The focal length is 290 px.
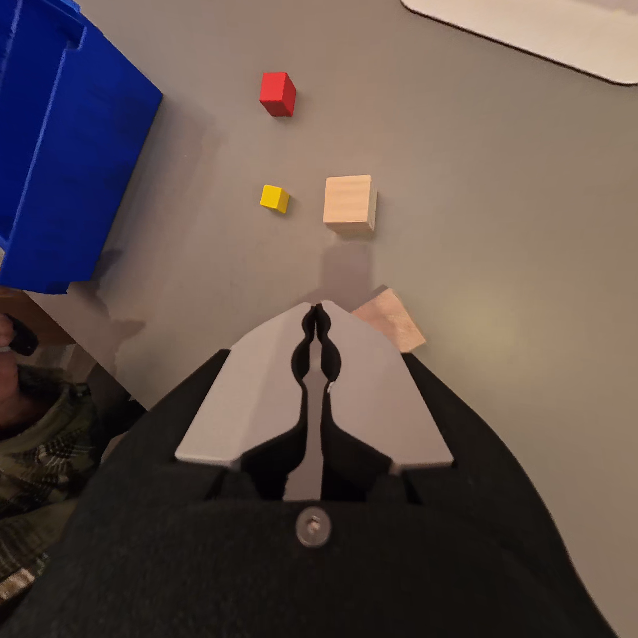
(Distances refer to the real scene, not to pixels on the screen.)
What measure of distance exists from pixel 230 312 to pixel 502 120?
1.023 ft

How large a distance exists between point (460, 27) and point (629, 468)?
0.381 metres

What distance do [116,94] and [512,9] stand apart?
0.373 meters

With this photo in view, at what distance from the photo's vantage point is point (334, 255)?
29.6 cm

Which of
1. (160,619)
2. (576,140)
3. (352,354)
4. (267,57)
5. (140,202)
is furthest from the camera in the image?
(140,202)

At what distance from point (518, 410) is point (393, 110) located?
11.38 inches

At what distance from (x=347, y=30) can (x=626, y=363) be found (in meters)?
0.375

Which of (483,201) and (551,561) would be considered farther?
(483,201)

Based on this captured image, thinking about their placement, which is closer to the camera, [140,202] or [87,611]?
[87,611]

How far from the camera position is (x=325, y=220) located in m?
0.256

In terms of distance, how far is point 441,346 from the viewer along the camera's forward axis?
10.52 inches

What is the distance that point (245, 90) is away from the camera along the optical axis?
0.317 m

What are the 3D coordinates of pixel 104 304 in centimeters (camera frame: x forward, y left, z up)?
(40.4, 30.3, 2.0)

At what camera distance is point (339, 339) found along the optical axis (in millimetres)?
102

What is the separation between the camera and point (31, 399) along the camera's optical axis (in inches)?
13.06

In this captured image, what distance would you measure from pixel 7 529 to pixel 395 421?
510 mm

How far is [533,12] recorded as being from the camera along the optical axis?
0.757 feet

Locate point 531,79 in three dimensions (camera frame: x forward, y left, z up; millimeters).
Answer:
(236, -167, 189)

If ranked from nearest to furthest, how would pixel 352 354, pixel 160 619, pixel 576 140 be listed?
1. pixel 160 619
2. pixel 352 354
3. pixel 576 140

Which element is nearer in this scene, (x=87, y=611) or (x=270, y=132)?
(x=87, y=611)

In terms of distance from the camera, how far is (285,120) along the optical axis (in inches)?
11.99

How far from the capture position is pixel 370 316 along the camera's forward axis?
237mm

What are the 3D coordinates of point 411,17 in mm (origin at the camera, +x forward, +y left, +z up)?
(262, -80, 264)
